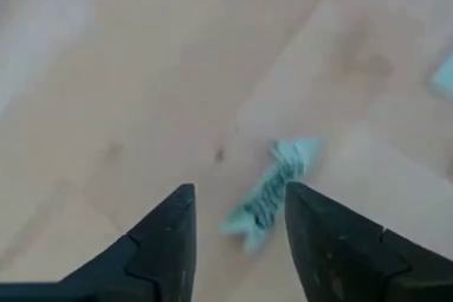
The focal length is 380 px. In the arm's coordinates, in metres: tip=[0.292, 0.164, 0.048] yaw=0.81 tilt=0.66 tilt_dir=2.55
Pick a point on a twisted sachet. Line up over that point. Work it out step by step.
Twisted sachet: at (269, 190)
Spot straight below the gripper: (243, 210)
Offset right in the picture ≈ 0.012 m
Offset up in the picture ≈ 0.008 m
Picture right, in the arm's axes = (cos(yaw), sin(yaw)) = (cos(0.81), sin(0.81)) = (0.689, 0.724)
Picture up, in the arm's axes = (-sin(yaw), cos(yaw)) = (-0.724, 0.689)
Move = offset right × picture right + offset up × picture up = 0.012 × (0.689, 0.724) + 0.008 × (-0.724, 0.689) = (0.002, 0.014) m
New position = tip + move = (0.292, 0.164) + (0.002, 0.014) = (0.294, 0.178) m
Length of the move = √(0.002² + 0.014²) = 0.014 m
Lined up already (within 0.02 m)? 0.014 < 0.02, so yes
